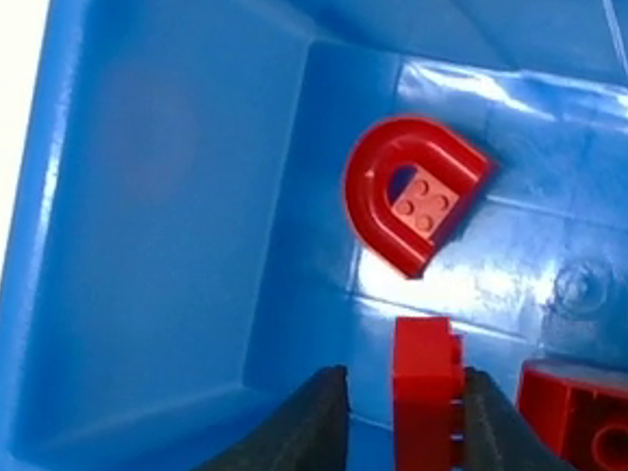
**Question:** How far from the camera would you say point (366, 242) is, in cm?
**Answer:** 28 centimetres

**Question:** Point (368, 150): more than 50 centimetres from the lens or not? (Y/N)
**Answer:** N

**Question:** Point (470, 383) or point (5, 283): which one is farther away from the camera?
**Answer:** Point (5, 283)

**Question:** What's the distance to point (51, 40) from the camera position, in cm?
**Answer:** 21 centimetres

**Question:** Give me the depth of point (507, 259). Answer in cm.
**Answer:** 27 centimetres

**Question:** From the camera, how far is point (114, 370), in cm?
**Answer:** 24 centimetres

